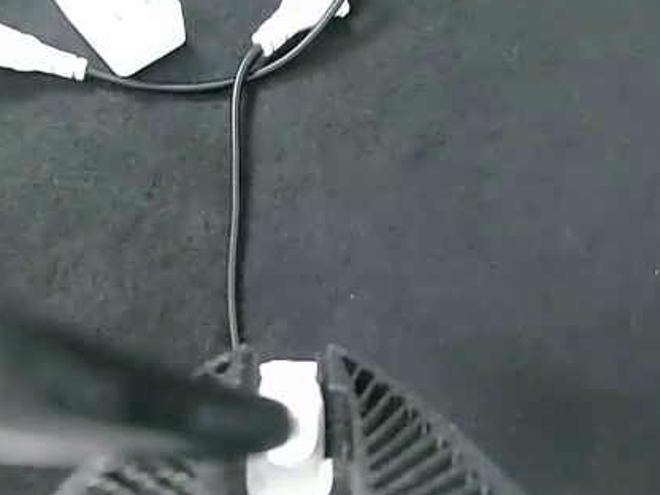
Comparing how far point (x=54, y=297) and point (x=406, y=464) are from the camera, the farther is point (x=54, y=297).
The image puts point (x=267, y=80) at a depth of 26.8 centimeters.
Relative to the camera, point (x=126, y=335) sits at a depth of 23.3 centimeters.
